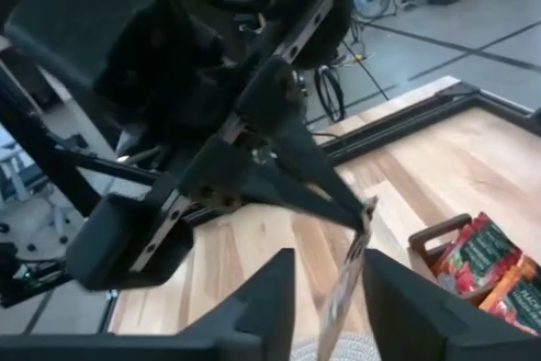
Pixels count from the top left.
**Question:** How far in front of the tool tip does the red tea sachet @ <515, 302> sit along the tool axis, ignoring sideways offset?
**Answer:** It's 14.5 cm.

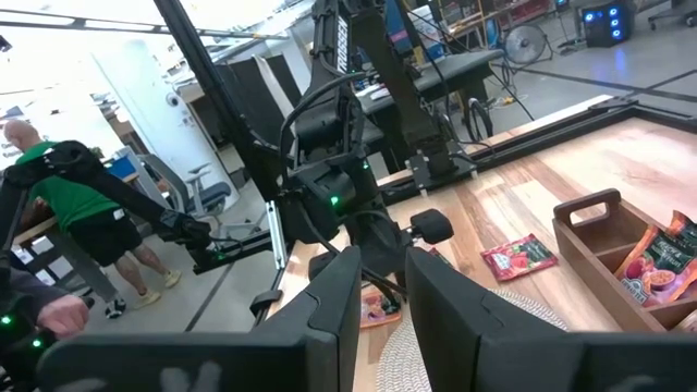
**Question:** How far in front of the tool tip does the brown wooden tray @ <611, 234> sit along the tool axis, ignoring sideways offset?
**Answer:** It's 27.2 cm.

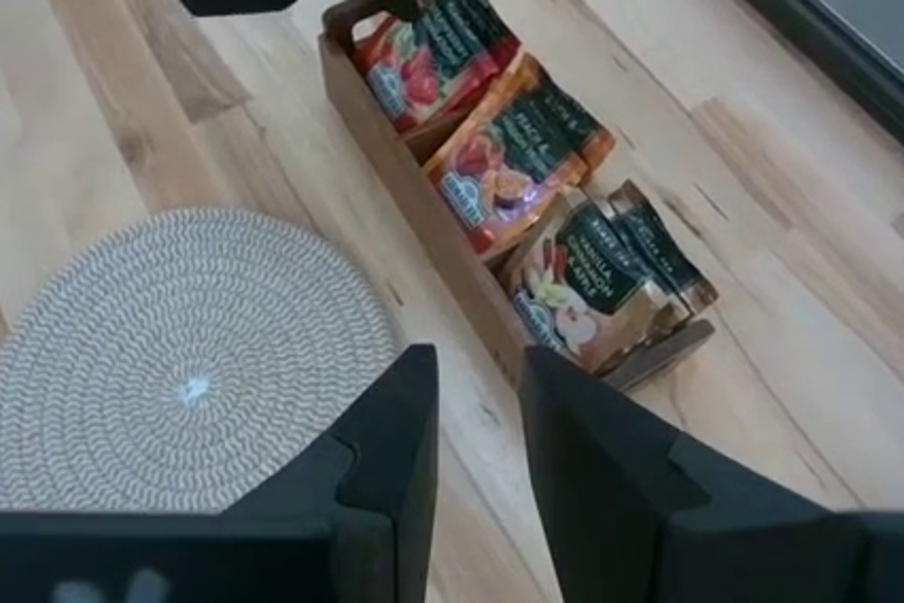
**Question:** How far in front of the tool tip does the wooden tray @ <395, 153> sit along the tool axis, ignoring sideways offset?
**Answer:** It's 24.9 cm.

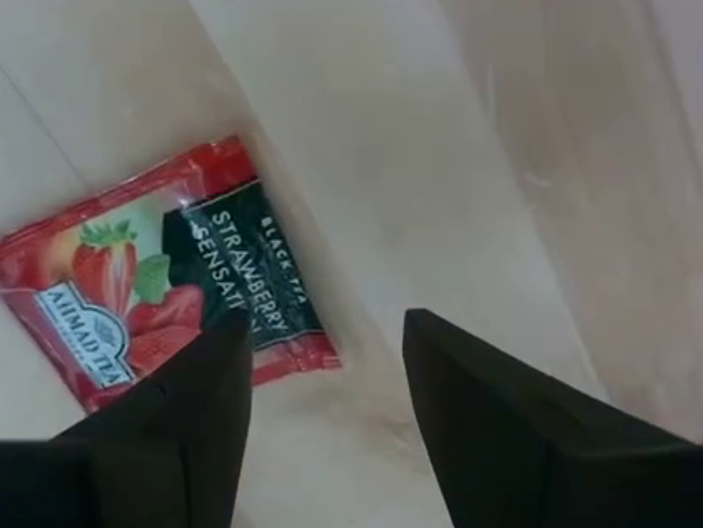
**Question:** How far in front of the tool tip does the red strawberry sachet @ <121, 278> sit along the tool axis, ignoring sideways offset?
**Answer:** It's 2.6 cm.

